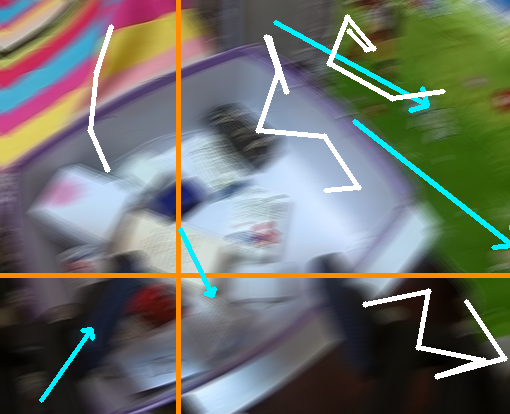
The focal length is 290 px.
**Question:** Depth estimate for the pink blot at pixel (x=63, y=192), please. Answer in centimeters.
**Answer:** 23.6 cm.

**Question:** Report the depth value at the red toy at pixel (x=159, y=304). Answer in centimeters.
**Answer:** 23.4 cm.

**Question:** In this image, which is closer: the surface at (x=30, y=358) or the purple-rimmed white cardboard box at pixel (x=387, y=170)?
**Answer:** The surface at (x=30, y=358).

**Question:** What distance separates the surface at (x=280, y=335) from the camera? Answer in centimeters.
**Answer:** 17.5 cm.

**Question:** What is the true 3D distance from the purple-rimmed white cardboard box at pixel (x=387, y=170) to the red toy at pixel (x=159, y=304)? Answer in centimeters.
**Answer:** 23.5 cm.

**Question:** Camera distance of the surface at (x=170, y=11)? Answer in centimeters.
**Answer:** 26.3 cm.

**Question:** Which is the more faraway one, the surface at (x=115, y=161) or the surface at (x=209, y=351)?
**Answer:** The surface at (x=115, y=161).

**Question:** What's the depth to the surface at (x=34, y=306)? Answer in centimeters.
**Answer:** 15.5 cm.

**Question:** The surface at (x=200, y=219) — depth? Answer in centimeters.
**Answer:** 31.4 cm.

